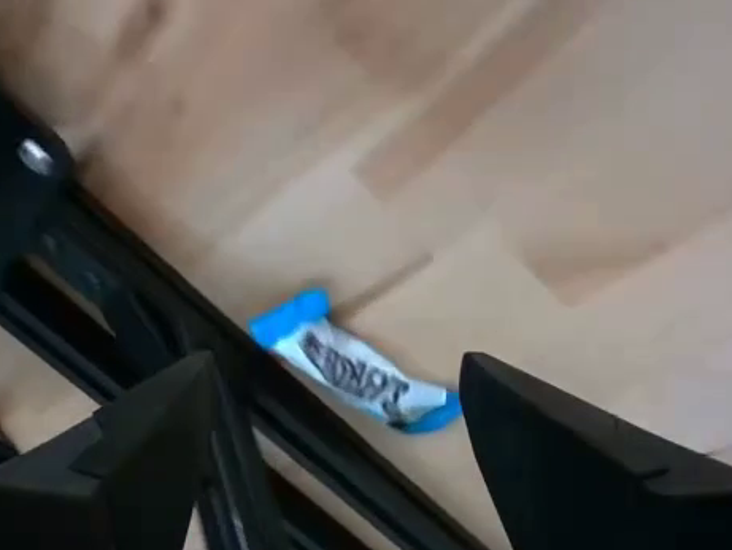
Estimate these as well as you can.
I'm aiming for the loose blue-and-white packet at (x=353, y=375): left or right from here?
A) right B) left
A

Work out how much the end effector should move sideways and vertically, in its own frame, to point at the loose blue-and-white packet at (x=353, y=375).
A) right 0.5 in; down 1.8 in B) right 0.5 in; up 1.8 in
A

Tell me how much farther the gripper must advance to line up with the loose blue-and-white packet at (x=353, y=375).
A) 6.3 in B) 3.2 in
B

